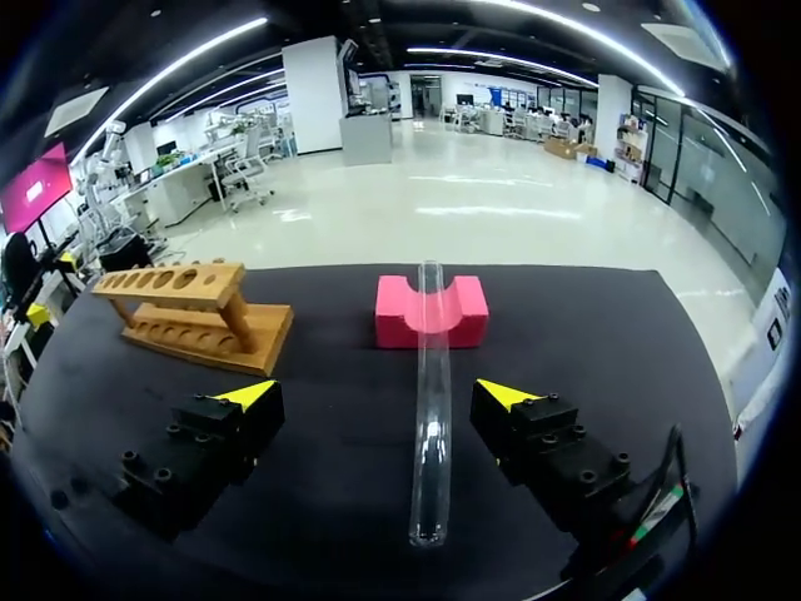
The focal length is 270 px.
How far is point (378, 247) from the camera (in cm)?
185.1
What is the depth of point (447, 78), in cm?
465.0
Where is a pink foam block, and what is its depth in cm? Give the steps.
Position in the image: (398, 316)
Edge pixels: (376, 311), (487, 311)
Size in the image = 487 - 376 = 111 px
Real size ≈ 7.7 cm
Depth = focal length × real size / size in the image = 270 × 7.7 / 111 = 18.7 cm
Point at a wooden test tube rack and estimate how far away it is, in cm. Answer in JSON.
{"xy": [193, 316], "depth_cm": 21.7}
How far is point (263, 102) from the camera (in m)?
4.366
